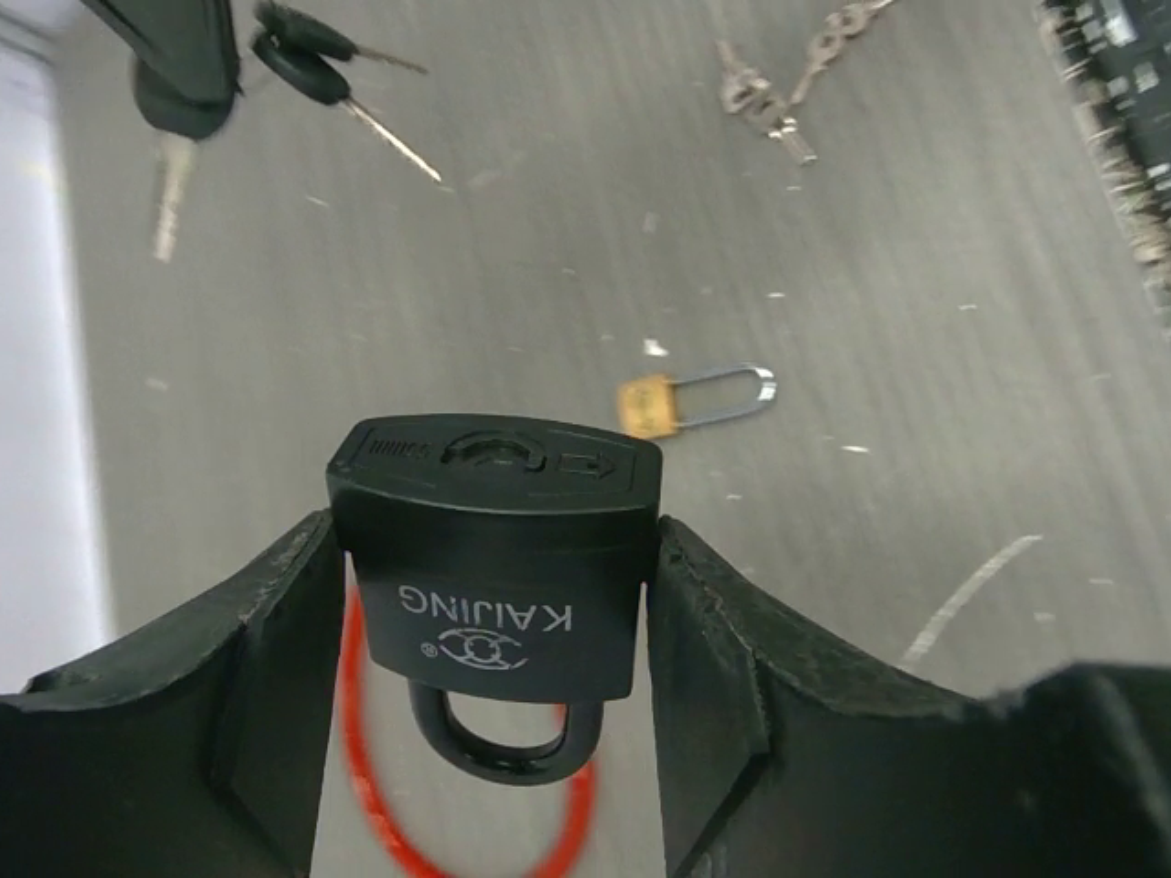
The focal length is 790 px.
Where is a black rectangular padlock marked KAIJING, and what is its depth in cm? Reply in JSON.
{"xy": [491, 549], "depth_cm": 12.7}
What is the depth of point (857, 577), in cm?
33.7
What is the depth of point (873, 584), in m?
0.33
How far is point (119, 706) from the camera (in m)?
0.06
